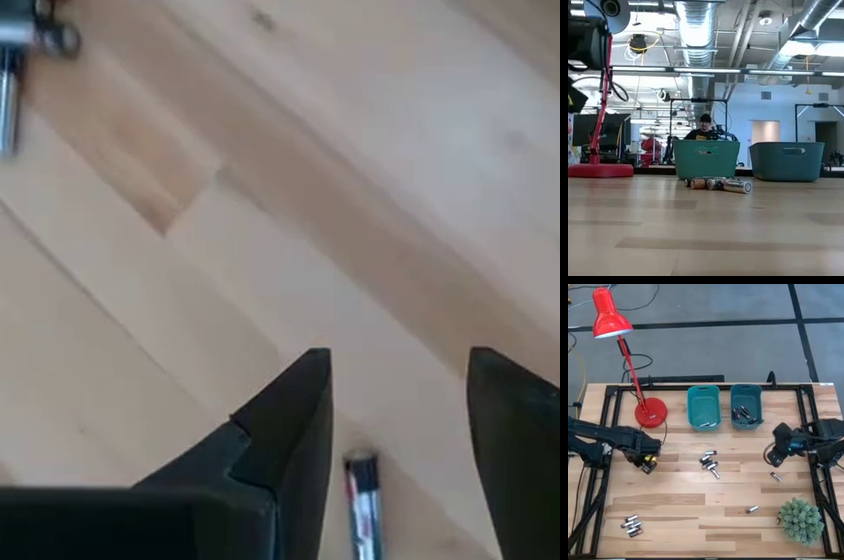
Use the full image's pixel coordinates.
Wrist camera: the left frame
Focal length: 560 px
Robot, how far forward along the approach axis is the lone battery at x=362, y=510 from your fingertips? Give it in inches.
3.2
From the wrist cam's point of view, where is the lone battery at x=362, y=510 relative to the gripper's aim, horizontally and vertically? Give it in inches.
left: 0.1; down: 4.3
